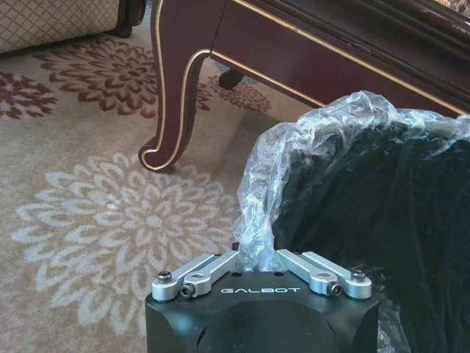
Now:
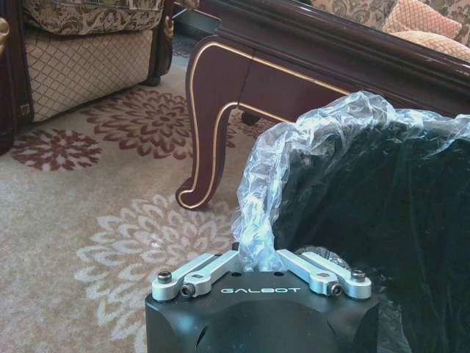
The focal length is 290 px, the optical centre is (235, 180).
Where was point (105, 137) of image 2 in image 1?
[62, 87]
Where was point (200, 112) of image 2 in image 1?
[168, 60]
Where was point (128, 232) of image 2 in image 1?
[81, 191]
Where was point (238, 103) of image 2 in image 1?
[210, 51]
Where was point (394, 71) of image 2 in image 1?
[386, 24]
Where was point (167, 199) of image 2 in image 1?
[129, 158]
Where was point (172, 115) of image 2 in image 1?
[142, 71]
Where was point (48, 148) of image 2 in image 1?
out of view
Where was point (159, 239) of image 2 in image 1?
[117, 200]
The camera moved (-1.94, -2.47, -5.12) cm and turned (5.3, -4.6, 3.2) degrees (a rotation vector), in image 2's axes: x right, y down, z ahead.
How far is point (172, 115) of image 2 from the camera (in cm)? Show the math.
Same point in image 1: (142, 71)
Lens distortion: small
Corrected for the turn = (142, 71) rotated by (-5.3, 4.6, -3.2) degrees = (164, 107)
Shift in x = 164 - 172 = -8 px, too small to triangulate
Depth by eye: about 119.3 cm
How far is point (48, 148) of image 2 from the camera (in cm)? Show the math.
Same point in image 1: out of view, so can't triangulate
Depth by eye: about 79.9 cm
